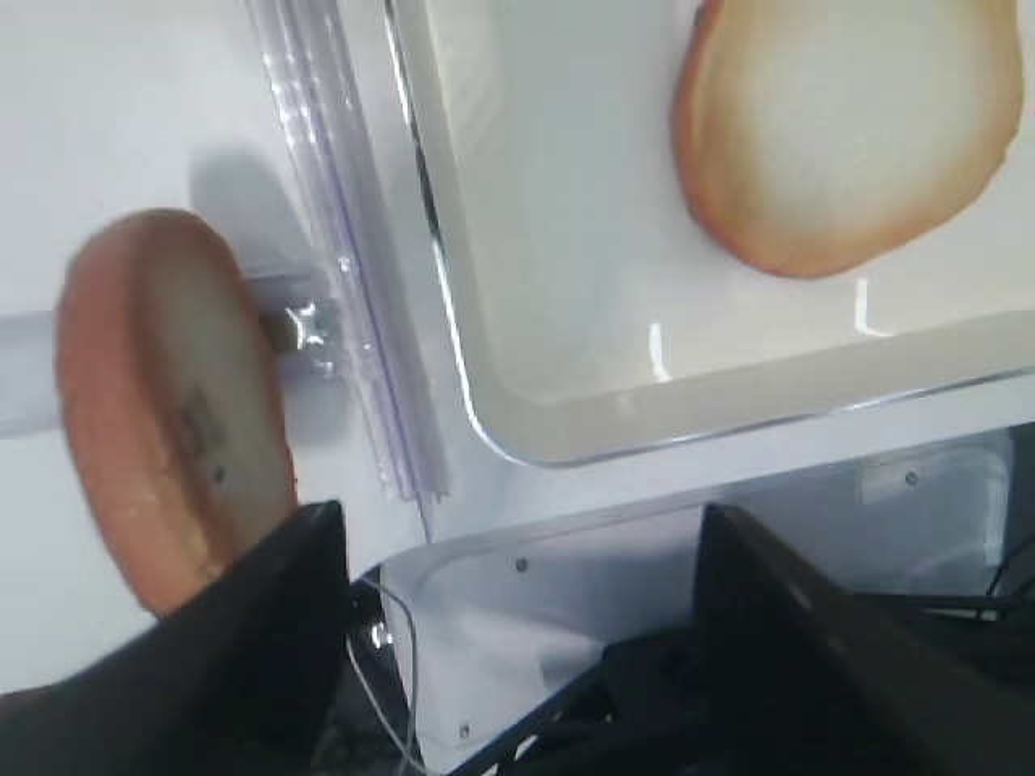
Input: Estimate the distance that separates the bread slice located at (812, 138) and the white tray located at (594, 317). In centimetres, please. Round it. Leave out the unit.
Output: 8
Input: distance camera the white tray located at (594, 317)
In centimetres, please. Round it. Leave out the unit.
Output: 25
